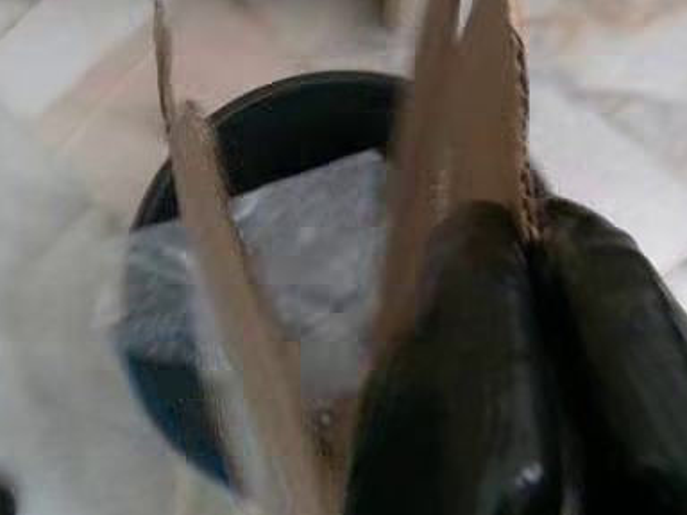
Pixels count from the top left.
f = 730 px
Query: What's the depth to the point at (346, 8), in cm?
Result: roughly 87.3 centimeters
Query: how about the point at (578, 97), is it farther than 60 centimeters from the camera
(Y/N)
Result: Y
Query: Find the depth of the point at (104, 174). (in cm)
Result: roughly 80.8 centimeters
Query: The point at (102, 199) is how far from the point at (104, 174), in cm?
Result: roughly 2.9 centimeters
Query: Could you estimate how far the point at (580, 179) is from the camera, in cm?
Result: roughly 80.9 centimeters
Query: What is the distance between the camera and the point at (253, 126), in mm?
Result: roughly 529 millimeters
